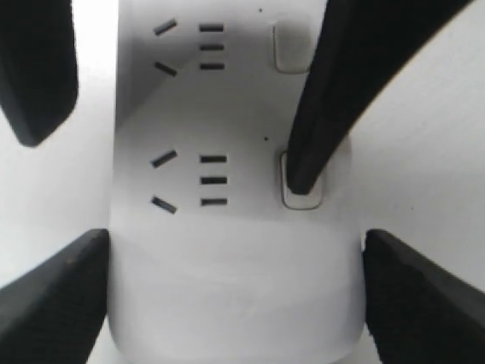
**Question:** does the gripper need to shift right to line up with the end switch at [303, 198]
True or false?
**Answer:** true

